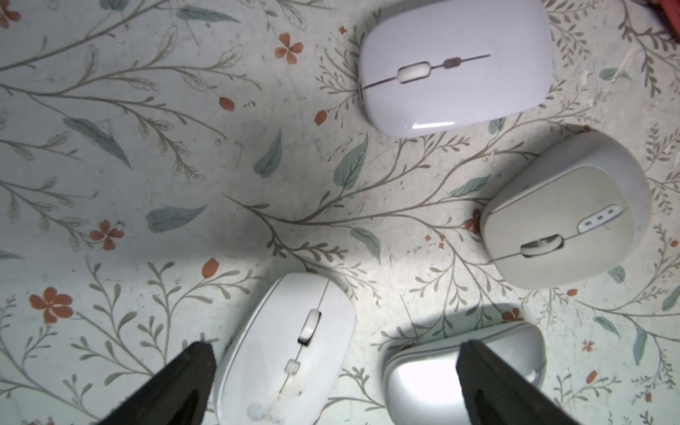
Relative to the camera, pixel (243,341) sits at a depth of 13.2 centimeters.
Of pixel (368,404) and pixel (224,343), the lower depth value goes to pixel (224,343).
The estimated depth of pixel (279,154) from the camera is 14.1 centimeters.
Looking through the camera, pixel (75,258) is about 13.2 centimeters away.
